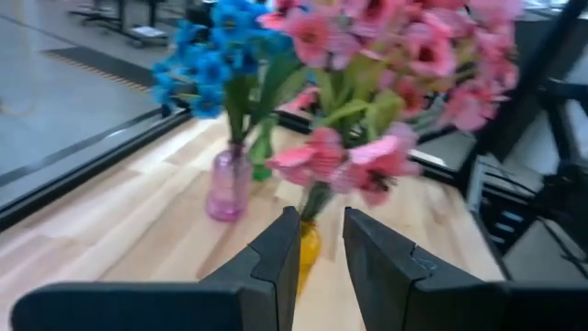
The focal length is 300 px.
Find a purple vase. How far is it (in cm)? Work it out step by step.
Pixel: (227, 199)
Edges: (212, 179), (250, 186)
Size in pixels = √((250 − 212)² + (186 − 179)²) = 39 px
True size ≈ 5.8 cm
Distance = focal length × true size ÷ size in pixels = 300 × 5.8 ÷ 39 = 44.6 cm
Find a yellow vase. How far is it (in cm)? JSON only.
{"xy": [310, 242], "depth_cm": 33.4}
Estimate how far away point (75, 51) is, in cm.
302.4
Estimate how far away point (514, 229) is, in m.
0.825
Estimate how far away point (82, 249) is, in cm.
36.3
